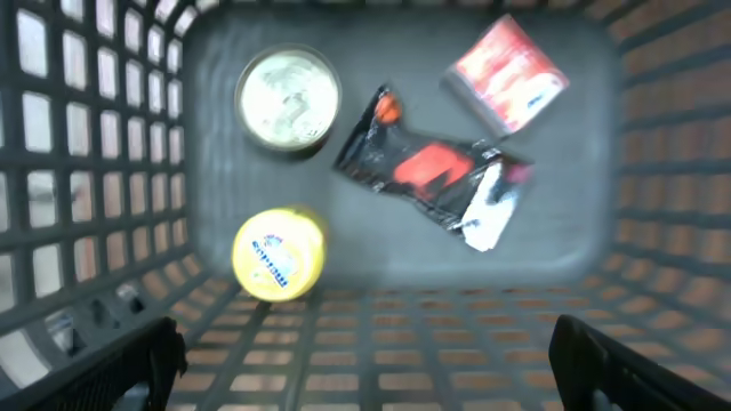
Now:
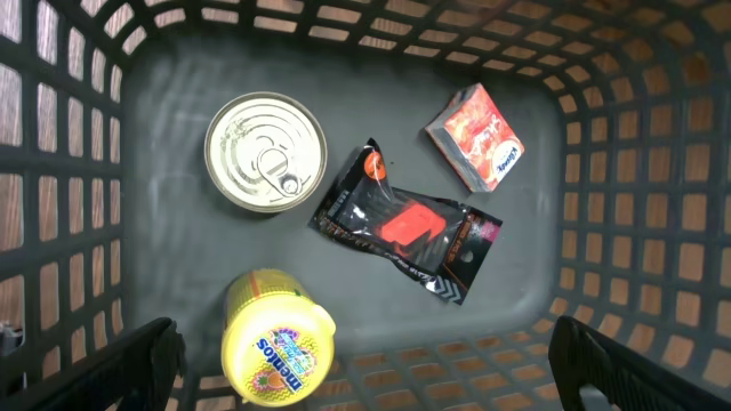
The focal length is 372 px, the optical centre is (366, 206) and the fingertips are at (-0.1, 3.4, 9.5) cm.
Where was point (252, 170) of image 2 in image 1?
[276, 115]
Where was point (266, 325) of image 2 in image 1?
[260, 230]
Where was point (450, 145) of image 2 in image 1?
[466, 86]
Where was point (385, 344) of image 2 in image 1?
[410, 283]
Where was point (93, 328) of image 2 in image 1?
[154, 233]
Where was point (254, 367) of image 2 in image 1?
[250, 263]
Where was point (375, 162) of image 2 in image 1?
[385, 106]
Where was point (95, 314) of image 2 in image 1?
[156, 224]
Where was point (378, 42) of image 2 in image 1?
out of view
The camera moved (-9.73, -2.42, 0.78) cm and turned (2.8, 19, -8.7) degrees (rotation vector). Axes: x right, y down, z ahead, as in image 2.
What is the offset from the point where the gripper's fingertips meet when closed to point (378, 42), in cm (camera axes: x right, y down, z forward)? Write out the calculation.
In image 1: out of view, so can't triangulate
Estimated depth ≈ 26.0 cm
Right of the camera = (x - centre x) * depth / focal length = (378 - 366) * 26.0 / 372 = 0.8 cm
Down from the camera = (y - centre y) * depth / focal length = (42 - 206) * 26.0 / 372 = -11.5 cm
From the fingertips = (right, down, depth) - fingertips = (0.8, -11.5, 26.0) - (-0.1, 3.4, 9.5) = (0.9, -14.9, 16.5) cm
Would closing now pinch that exact spot? no
